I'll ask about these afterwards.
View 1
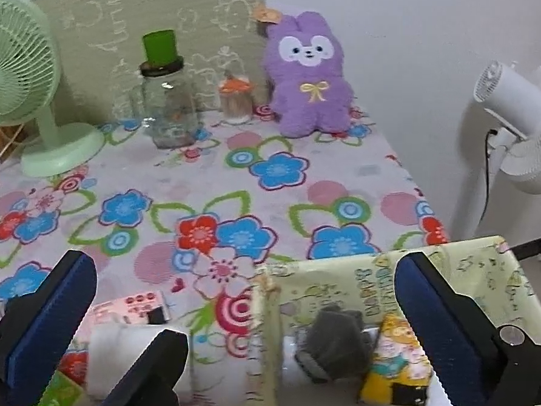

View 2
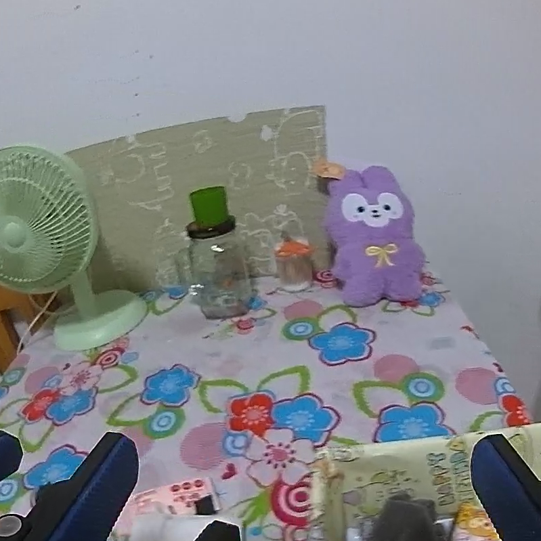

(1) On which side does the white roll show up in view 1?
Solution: left
